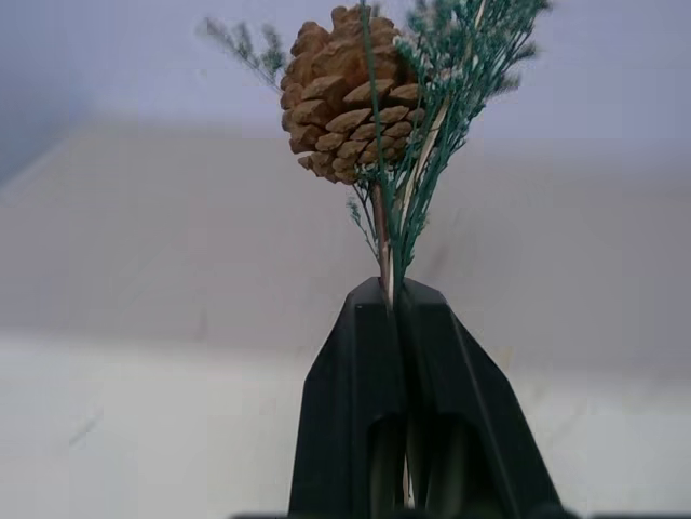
The spot at pixel (335, 343) lies at roughly 0.076 meters from the camera.
The nearer to the camera, of the spot at pixel (444, 318) and the spot at pixel (301, 107), is the spot at pixel (444, 318).
In the real scene, the spot at pixel (460, 57) and the spot at pixel (444, 318) are separated by 0.064 meters, point to point.
The estimated distance from the spot at pixel (313, 119) to the spot at pixel (430, 109) is 0.028 meters.
Between the spot at pixel (460, 57) and the spot at pixel (503, 395), the lens is nearest to the spot at pixel (503, 395).
